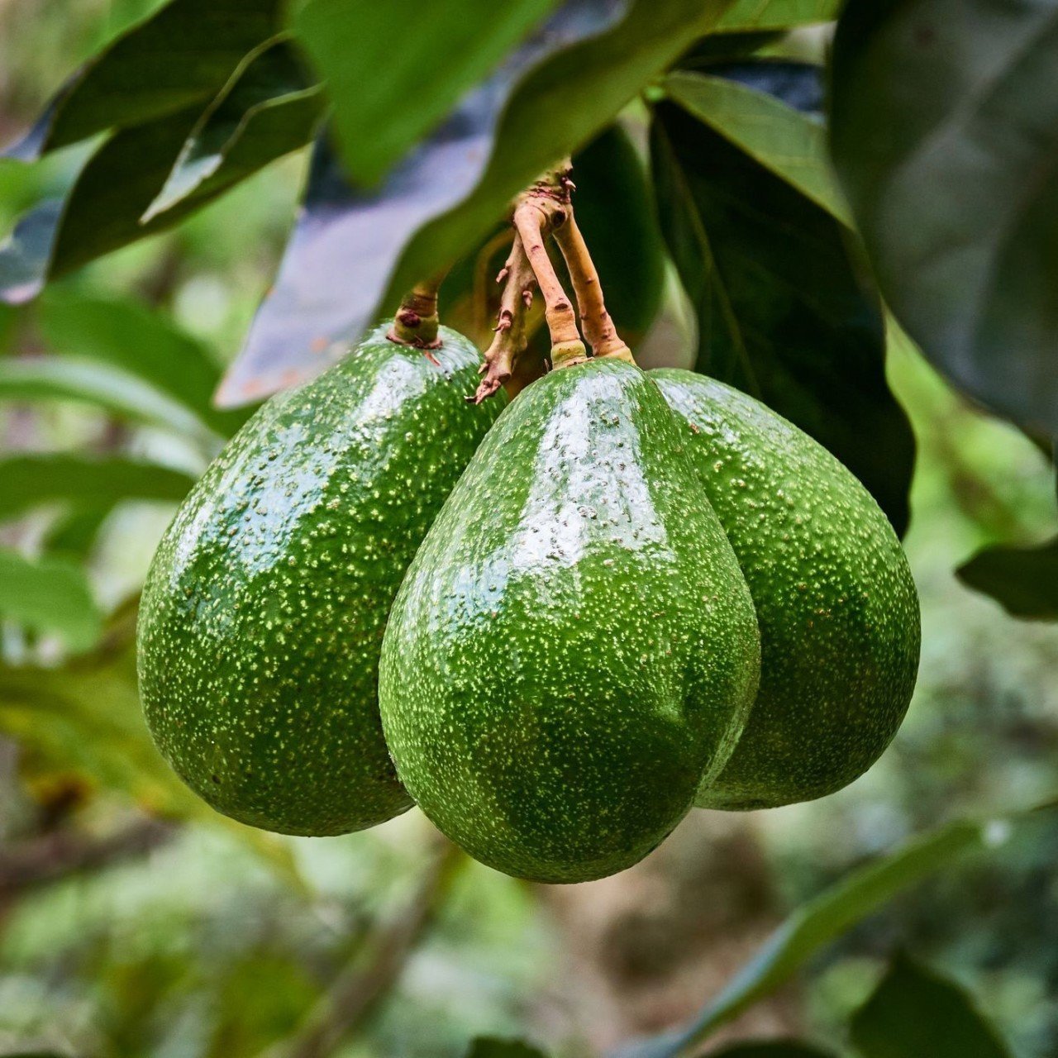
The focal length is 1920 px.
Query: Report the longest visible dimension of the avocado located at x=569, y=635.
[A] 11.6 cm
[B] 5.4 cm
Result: A
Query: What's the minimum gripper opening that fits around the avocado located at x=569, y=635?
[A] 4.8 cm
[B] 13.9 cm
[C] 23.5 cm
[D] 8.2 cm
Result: D
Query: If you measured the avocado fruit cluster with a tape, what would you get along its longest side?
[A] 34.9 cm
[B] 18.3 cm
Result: B
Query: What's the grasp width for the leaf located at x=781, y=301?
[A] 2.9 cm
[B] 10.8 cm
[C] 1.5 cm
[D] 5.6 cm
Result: D
